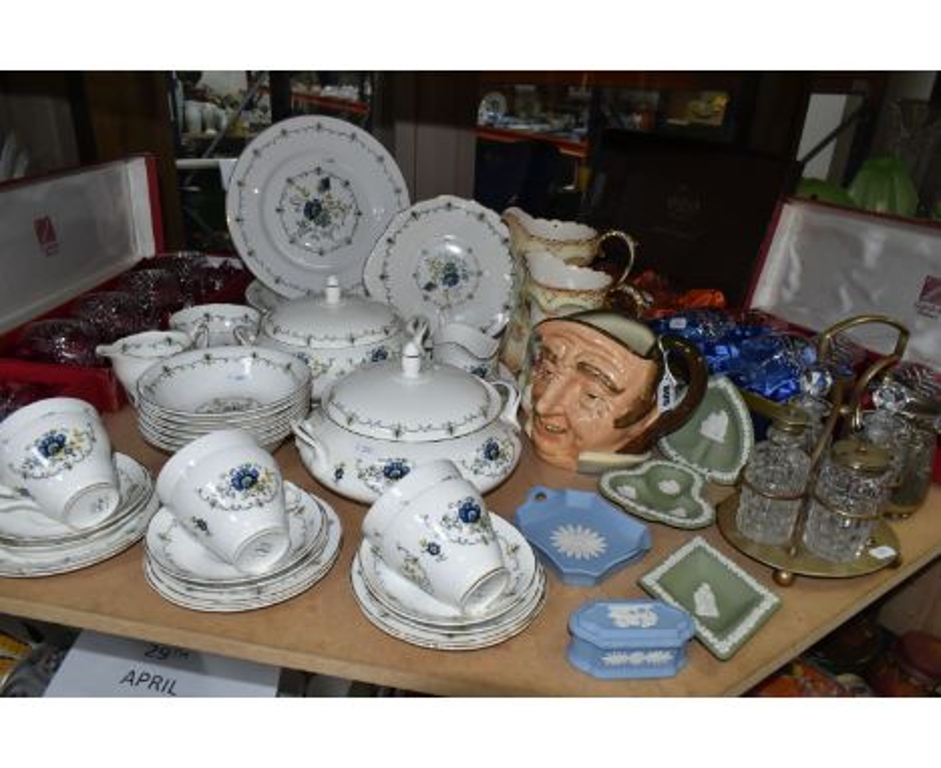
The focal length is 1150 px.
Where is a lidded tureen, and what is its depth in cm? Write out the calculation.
Position in the image: (409, 427)
Endpoints: (296, 435), (515, 417)
Apparent size = sqrt((515 - 296)^2 + (435 - 417)^2) = 220 px
Physical size: about 21.4 cm
Depth = focal length * physical size / apparent size = 1150 * 21.4 / 220 = 111.9 cm
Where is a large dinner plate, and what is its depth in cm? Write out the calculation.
Position in the image: (312, 204)
Endpoints: (254, 274), (366, 133)
Apparent size = sqrt((366 - 254)^2 + (274 - 133)^2) = 180 px
Physical size: about 23.3 cm
Depth = focal length * physical size / apparent size = 1150 * 23.3 / 180 = 148.9 cm
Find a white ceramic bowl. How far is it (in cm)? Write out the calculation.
Position in the image: (224, 380)
Endpoints: (137, 387), (308, 372)
Apparent size = sqrt((308 - 137)^2 + (387 - 372)^2) = 172 px
Physical size: about 18.6 cm
Depth = focal length * physical size / apparent size = 1150 * 18.6 / 172 = 124.4 cm
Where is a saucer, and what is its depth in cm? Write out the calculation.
Position in the image: (252, 590)
Endpoints: (163, 598), (338, 555)
Apparent size = sqrt((338 - 163)^2 + (598 - 555)^2) = 180 px
Physical size: about 16.1 cm
Depth = focal length * physical size / apparent size = 1150 * 16.1 / 180 = 102.9 cm
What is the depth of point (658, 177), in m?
1.670
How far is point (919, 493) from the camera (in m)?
1.205
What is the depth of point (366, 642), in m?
1.006
